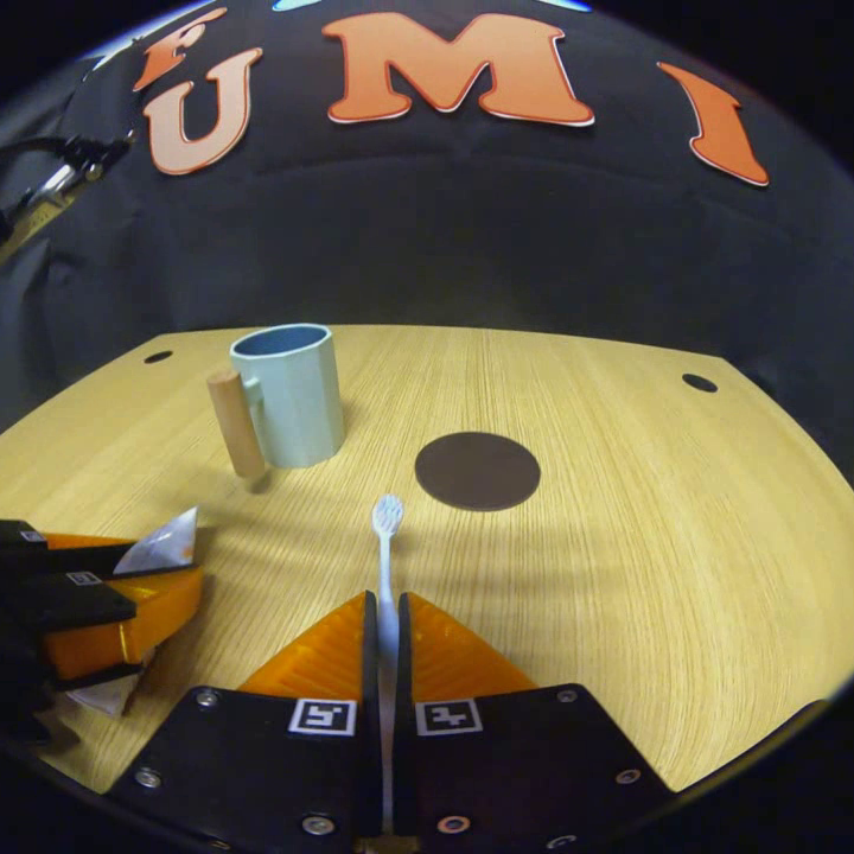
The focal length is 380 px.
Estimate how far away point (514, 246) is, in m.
0.437
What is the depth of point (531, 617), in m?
0.167
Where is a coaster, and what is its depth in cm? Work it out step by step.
Position in the image: (478, 471)
Edges: (415, 472), (540, 472)
Size in pixels = 540 − 415 = 125 px
Actual size ≈ 9.2 cm
Depth = focal length × actual size / size in pixels = 380 × 9.2 / 125 = 28.0 cm
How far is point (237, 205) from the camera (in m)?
0.500
